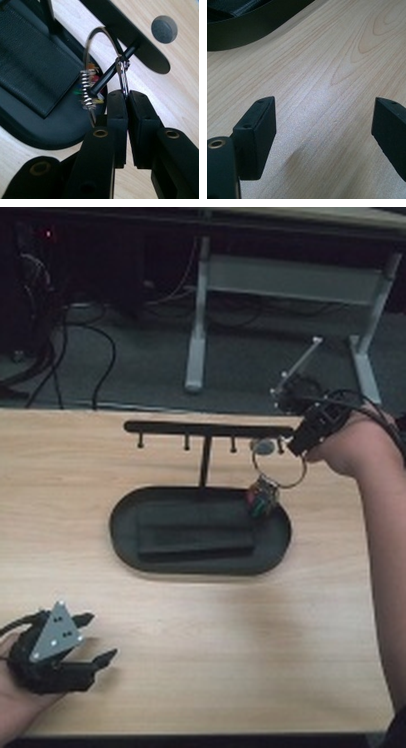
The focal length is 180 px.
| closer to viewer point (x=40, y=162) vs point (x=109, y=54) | point (x=40, y=162) |
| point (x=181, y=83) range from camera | 31.1 cm |
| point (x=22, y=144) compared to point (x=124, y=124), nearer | point (x=124, y=124) |
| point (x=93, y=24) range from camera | 29.1 cm |
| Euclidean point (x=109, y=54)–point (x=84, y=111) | 10.2 cm |
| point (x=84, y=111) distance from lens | 28.3 cm |
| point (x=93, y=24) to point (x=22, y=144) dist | 21.6 cm |
